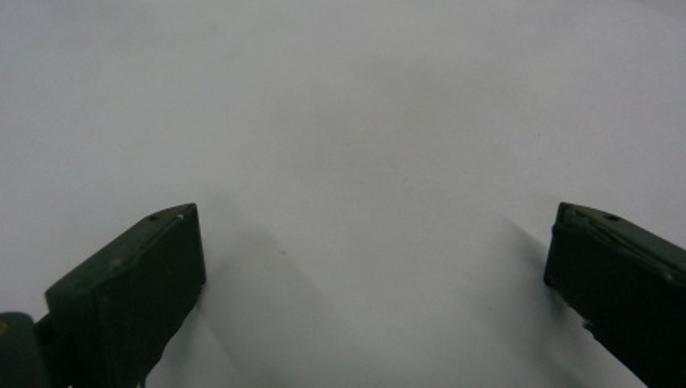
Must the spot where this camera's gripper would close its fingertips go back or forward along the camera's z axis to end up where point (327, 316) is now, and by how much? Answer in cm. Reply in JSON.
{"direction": "back", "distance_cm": 1.9}

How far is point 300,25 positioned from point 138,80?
0.213 ft

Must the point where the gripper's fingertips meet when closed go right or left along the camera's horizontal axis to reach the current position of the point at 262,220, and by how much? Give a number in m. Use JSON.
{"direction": "left", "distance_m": 0.032}

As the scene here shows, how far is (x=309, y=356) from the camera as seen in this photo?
8.9cm

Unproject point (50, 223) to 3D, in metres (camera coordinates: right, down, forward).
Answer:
(-0.088, 0.009, 0.106)

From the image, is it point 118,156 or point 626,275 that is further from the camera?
point 118,156

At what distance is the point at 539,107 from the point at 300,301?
0.334 feet

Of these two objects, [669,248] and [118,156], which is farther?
[118,156]

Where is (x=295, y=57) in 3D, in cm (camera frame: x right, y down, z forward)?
(-1.8, -5.1, 13.3)

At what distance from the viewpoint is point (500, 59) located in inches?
5.11

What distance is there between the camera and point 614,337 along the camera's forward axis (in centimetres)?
6.7

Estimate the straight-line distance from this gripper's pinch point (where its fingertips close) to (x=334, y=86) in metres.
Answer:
0.048

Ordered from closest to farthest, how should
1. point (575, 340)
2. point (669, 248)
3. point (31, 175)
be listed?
point (669, 248) < point (575, 340) < point (31, 175)

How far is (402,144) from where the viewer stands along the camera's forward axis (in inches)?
4.53

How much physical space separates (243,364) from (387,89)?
9.7 centimetres

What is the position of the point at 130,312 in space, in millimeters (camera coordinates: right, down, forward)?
(-37, 21, 60)

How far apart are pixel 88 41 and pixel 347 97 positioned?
10.8 centimetres

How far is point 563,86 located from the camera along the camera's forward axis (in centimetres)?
12.4

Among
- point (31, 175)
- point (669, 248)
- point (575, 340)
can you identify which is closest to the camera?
point (669, 248)

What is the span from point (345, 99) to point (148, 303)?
0.088m

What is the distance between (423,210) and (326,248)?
0.101 ft

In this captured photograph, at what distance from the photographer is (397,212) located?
10.5 cm

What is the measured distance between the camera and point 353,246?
101 millimetres

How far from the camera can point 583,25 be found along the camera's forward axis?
0.447 feet

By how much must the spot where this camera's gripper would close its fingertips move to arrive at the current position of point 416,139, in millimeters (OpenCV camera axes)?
(16, -24, 3)

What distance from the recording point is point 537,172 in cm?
11.0

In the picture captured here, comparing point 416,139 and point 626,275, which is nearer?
point 626,275
